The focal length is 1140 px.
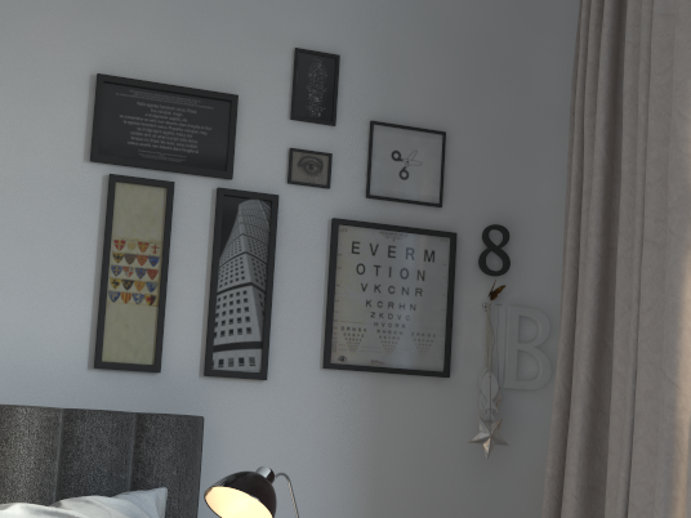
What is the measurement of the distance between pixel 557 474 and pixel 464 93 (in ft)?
3.77

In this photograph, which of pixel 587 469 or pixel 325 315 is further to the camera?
pixel 325 315

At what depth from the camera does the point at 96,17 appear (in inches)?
122

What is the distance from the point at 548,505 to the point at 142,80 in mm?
1534

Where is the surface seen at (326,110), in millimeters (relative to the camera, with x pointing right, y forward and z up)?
(-49, 3226, 410)

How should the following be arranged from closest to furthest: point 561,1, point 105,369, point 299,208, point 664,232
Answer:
point 664,232 → point 105,369 → point 299,208 → point 561,1

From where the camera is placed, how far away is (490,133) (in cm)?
336

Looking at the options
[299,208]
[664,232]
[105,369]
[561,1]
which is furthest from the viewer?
[561,1]

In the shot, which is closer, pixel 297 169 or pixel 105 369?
pixel 105 369

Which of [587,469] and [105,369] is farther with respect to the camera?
[105,369]

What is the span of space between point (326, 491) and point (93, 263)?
0.85m

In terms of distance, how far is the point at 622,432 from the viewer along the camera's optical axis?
105 inches

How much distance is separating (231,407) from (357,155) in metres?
0.79

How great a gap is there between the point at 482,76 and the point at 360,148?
45 centimetres

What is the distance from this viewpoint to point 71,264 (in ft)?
9.79

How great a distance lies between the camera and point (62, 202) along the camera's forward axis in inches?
118

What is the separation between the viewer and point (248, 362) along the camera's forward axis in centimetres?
305

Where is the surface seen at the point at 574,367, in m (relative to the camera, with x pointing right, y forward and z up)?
(0.59, 2.92, -0.28)

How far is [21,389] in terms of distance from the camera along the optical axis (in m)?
2.91

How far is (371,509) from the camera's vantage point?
3.09 meters

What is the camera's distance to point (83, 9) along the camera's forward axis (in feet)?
10.1

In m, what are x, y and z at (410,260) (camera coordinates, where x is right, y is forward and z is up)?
(0.18, 3.22, -0.01)

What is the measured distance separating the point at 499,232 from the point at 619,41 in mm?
646
